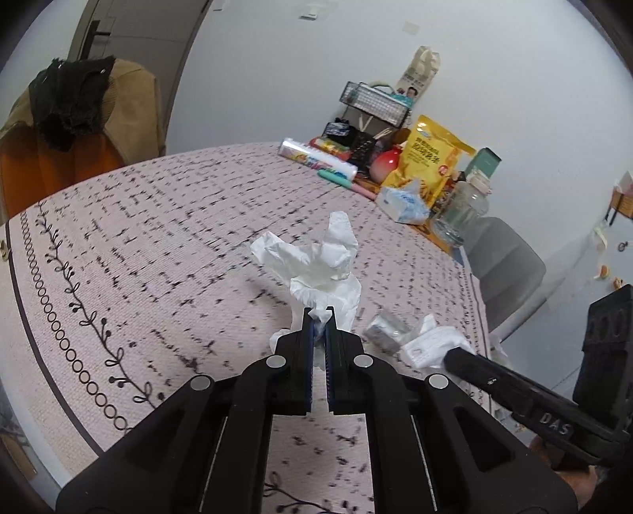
1. Which is nearer in depth, point (193,70) or point (286,178)?
point (286,178)
2. What is the depth value of point (245,295)? No need to be exact.
23 centimeters
3. please estimate depth for point (420,160)
No need to be exact.
65 centimeters
